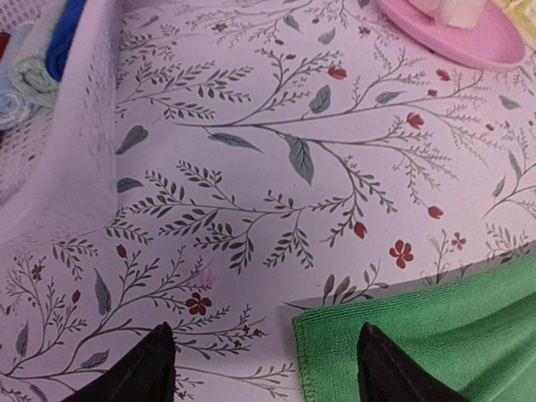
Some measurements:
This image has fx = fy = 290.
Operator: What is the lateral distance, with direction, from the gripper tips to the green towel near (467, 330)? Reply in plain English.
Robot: My estimate is 12.5 centimetres right.
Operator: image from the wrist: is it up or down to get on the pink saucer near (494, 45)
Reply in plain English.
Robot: Go up to aim at the pink saucer near (494, 45).
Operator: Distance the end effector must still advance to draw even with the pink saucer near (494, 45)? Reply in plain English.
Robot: Still 21.5 centimetres.
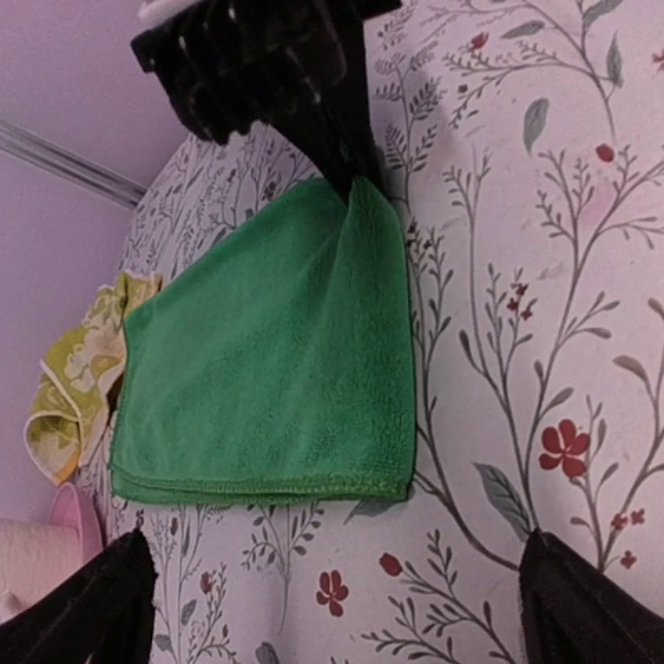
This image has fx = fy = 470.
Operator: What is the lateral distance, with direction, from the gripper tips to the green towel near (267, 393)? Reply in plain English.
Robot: My estimate is 3.1 centimetres left.
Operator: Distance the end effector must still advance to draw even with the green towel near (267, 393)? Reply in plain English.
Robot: Still 10.8 centimetres.
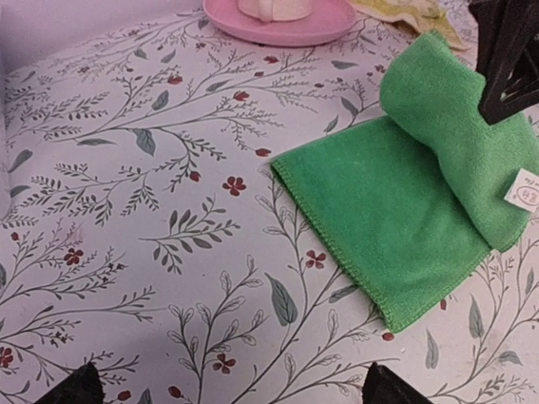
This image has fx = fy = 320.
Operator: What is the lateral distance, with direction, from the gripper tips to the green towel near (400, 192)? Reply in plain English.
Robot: My estimate is 12.6 centimetres right.
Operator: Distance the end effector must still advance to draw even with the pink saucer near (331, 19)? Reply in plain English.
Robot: Still 38.2 centimetres.
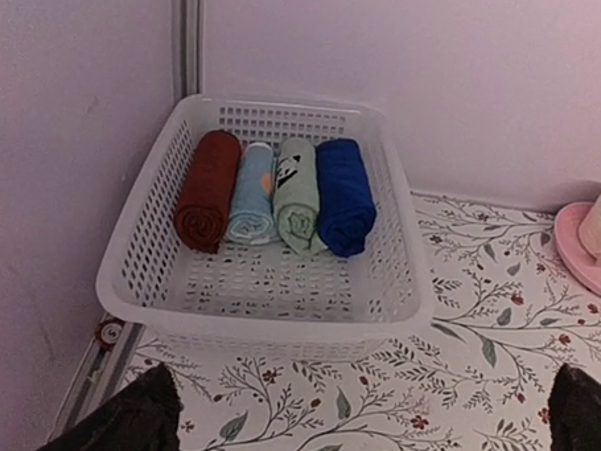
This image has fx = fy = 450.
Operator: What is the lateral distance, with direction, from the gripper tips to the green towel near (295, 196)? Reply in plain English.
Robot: My estimate is 7.3 centimetres left.
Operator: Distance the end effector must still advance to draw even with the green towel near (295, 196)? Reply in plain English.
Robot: Still 35.1 centimetres.
